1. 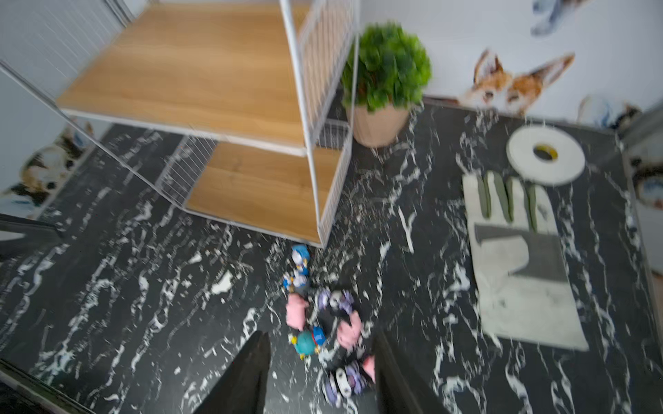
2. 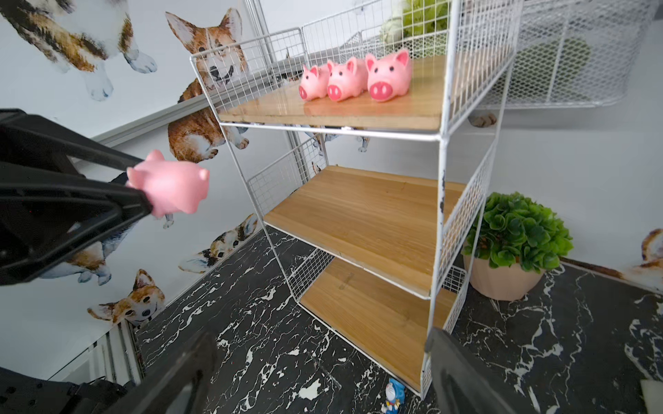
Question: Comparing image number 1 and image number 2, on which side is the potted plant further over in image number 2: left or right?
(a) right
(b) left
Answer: a

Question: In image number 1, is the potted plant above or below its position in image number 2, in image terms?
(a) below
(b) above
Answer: b

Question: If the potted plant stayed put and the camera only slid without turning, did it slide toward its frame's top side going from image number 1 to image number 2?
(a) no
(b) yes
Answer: b

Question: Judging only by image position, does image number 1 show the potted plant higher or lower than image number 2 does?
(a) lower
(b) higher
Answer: b

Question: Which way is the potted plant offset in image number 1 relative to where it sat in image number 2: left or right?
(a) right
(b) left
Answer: b

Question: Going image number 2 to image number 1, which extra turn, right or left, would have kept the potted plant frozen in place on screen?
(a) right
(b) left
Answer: b

